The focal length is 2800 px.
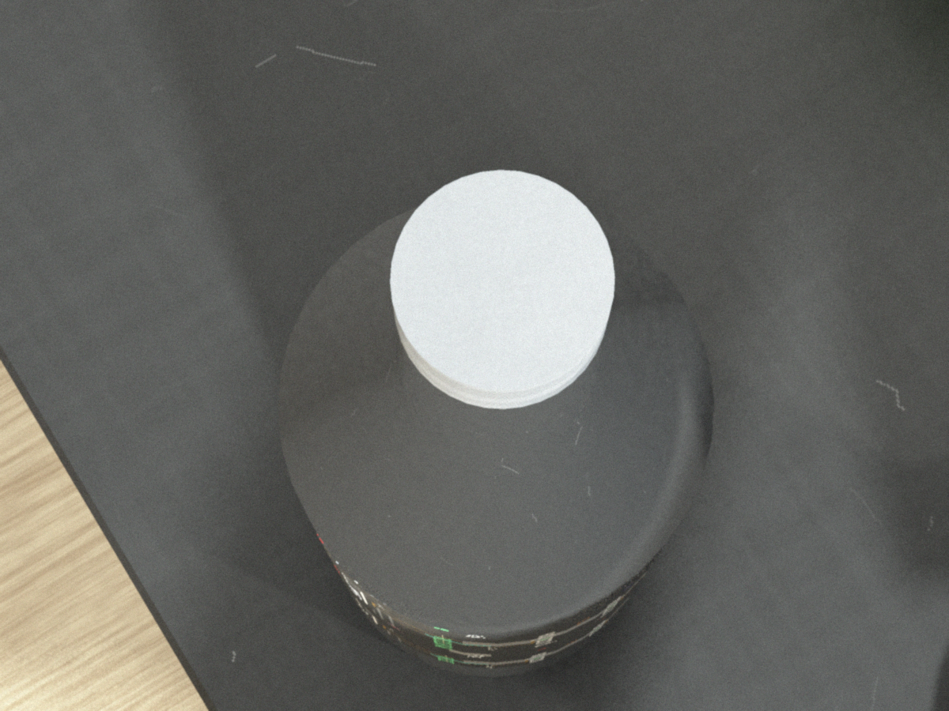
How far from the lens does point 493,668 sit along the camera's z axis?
62.8 cm

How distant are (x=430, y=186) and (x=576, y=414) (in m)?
0.26

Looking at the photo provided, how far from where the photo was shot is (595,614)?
53.2 cm

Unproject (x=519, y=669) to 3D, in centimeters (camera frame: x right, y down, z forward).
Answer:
(1.0, 7.2, 64.3)

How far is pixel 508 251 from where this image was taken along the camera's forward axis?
37.5cm

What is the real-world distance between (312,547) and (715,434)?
10.0 cm

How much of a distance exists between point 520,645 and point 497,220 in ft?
0.62

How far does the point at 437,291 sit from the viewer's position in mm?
374

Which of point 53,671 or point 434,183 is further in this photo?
point 53,671

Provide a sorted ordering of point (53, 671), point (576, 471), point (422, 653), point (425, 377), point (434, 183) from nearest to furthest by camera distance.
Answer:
point (425, 377)
point (576, 471)
point (422, 653)
point (434, 183)
point (53, 671)

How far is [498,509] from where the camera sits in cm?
44.8

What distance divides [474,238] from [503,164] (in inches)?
12.28

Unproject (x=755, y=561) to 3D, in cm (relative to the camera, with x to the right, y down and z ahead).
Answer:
(6.7, 4.9, 66.9)

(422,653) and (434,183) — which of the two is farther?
(434,183)

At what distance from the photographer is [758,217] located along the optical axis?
0.68 metres

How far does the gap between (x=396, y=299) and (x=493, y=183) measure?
20 millimetres

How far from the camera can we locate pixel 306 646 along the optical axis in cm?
66.6

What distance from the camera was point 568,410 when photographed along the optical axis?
416mm

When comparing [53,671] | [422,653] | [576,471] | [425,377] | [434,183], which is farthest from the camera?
[53,671]

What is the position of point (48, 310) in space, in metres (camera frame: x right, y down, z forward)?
(-0.103, -0.011, 0.679)

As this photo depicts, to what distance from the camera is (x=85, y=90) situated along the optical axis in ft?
2.26

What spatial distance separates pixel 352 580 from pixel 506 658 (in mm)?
75
